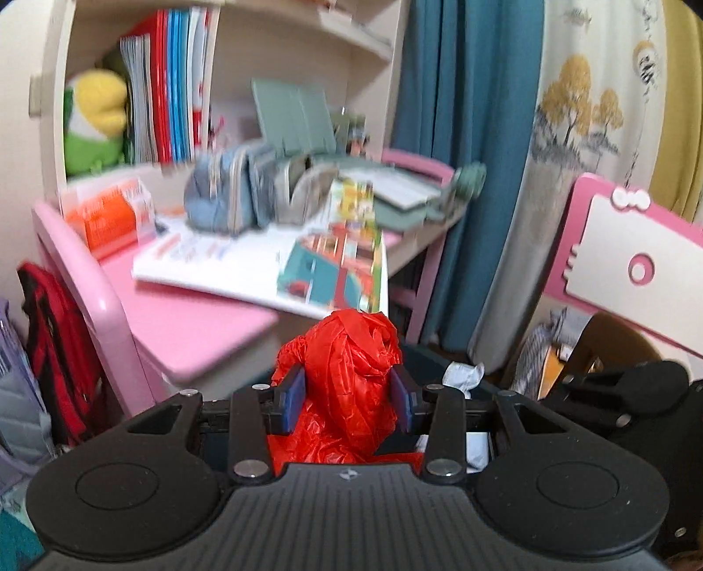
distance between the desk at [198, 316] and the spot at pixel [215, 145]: 17.9 inches.
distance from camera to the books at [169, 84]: 15.7 inches.
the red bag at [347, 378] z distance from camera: 5.2 inches.
